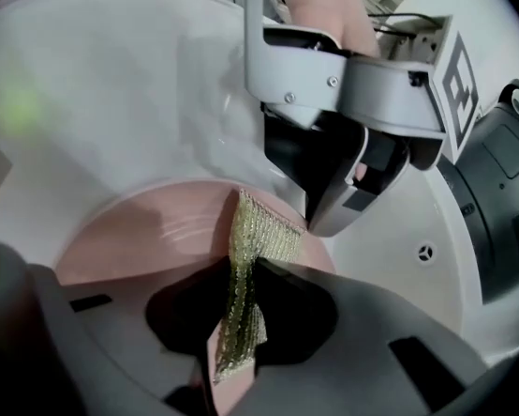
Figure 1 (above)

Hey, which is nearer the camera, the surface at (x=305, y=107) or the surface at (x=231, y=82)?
the surface at (x=305, y=107)

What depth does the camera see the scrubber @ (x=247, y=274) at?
8.2 cm

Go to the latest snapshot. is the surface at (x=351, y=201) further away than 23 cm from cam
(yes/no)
no

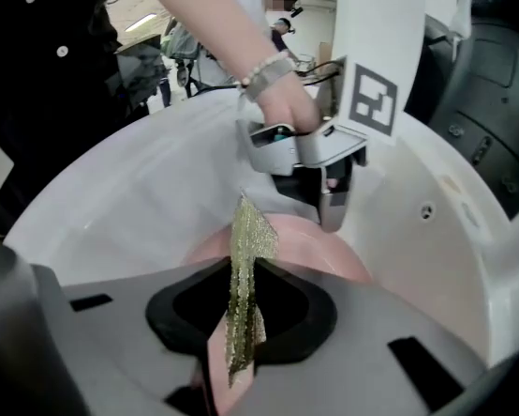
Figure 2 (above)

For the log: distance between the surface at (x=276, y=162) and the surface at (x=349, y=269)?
18.2 cm

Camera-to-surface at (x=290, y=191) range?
20.6 cm

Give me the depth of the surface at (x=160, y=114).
12.1 cm

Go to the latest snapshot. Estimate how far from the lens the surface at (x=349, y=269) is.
18.4 cm

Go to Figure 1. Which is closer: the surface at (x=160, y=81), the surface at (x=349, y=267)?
the surface at (x=160, y=81)

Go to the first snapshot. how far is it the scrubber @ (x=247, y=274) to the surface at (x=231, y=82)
16.6 cm

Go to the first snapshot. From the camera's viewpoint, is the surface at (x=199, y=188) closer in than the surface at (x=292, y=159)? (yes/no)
yes

